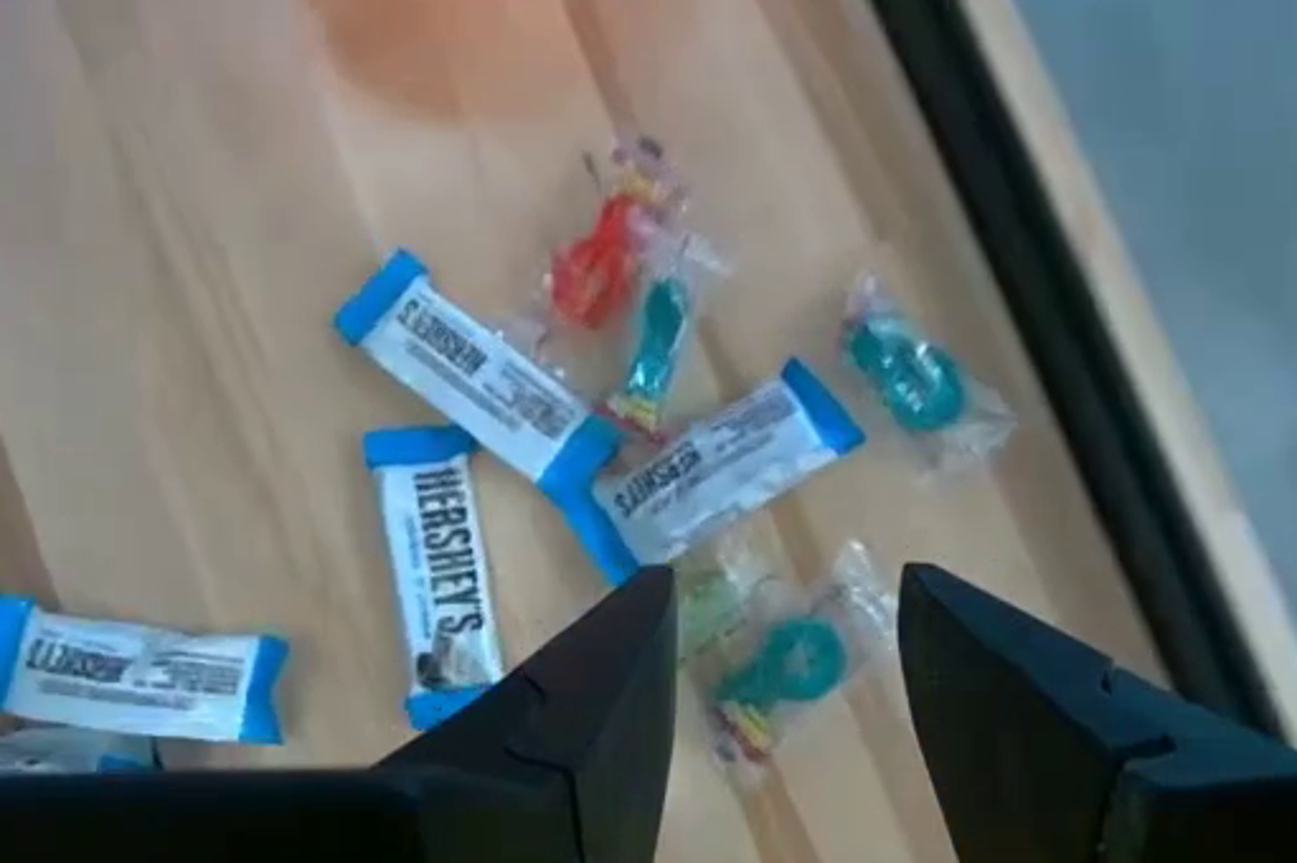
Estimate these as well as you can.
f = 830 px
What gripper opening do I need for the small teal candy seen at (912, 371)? Looks like 2.3 cm.
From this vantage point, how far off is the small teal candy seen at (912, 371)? The camera is 25.8 cm from the small teal candy seen at (912, 371).
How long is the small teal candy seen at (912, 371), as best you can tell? close to 4.1 cm
